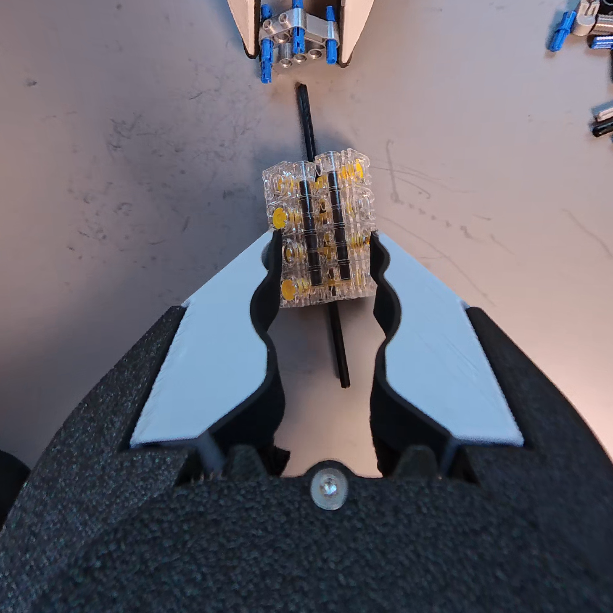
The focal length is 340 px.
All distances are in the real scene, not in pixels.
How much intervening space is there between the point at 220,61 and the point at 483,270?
17.4 centimetres

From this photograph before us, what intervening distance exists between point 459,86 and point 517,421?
0.509ft

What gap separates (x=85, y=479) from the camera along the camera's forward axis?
0.206 ft

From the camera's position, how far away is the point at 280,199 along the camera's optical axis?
15.3 cm

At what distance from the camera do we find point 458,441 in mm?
64

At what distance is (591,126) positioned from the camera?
0.137 meters

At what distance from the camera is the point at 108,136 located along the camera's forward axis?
189mm

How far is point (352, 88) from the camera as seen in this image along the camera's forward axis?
15.8 cm

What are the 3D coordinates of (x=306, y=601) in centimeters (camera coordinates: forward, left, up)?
(4.6, 0.0, -3.5)

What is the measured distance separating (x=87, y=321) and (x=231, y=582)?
19.6 centimetres

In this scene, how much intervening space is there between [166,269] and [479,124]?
0.580ft

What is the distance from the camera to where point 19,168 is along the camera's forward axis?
20.3 cm

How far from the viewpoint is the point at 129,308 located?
0.198 meters

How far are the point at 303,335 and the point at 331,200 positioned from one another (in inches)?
2.76

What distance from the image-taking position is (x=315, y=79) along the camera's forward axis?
16.1 cm

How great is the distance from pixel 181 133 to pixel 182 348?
0.147 meters

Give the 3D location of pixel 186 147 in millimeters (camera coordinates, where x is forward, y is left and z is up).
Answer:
(180, 65, 88)

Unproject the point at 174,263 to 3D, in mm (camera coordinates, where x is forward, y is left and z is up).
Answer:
(189, 71, 26)
